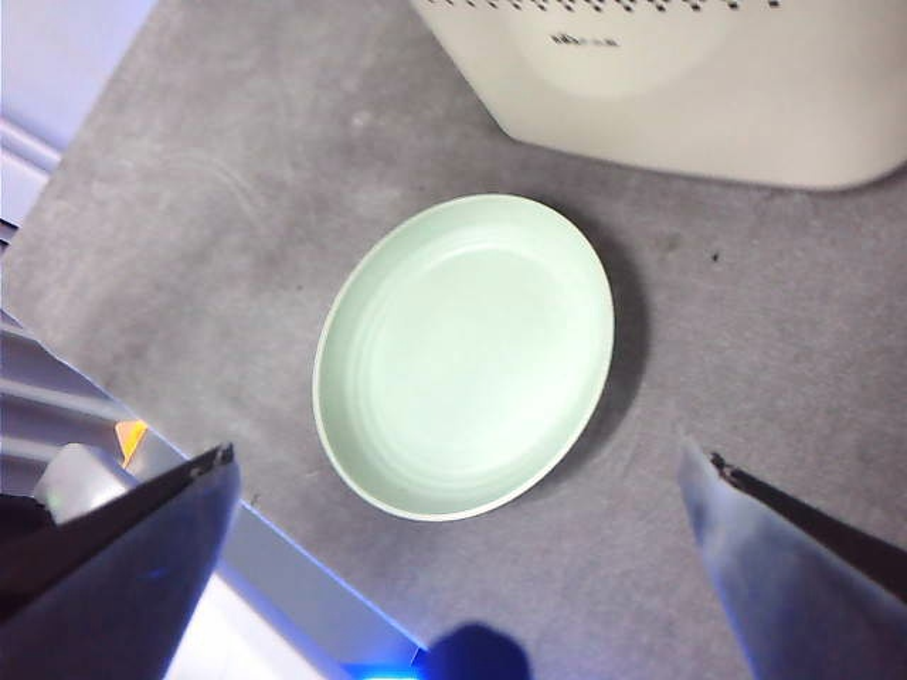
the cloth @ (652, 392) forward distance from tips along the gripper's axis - no cloth in view
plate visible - yes
